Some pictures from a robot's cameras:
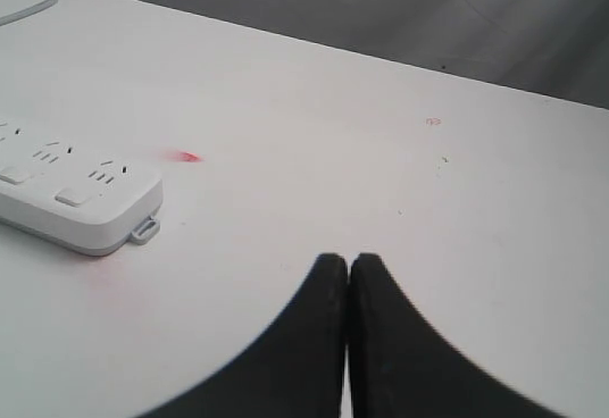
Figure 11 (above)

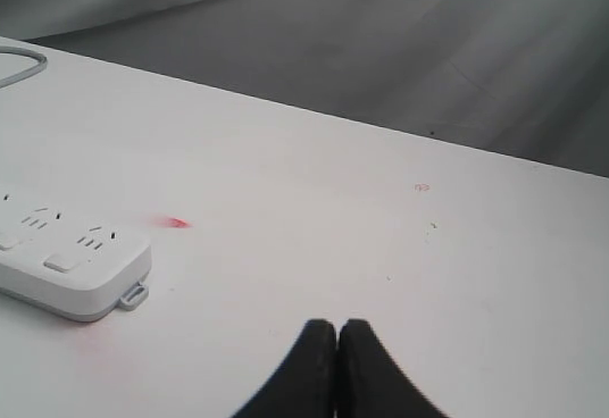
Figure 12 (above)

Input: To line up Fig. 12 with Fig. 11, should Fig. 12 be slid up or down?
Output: up
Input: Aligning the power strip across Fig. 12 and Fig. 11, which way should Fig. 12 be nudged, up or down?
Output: up
